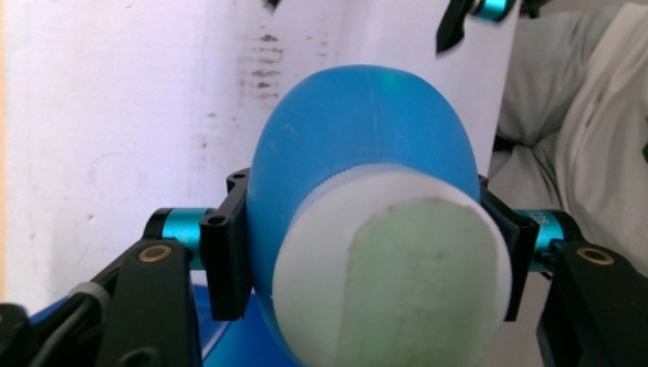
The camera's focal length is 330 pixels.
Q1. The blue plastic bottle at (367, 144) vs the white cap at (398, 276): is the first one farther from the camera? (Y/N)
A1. Y.

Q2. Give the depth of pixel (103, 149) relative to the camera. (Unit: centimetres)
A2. 34.4cm.

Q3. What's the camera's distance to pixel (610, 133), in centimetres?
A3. 41.1cm.

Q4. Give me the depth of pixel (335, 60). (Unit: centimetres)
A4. 32.8cm.

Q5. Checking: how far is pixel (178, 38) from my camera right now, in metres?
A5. 0.328m.

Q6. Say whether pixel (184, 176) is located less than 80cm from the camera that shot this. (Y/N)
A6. Y.

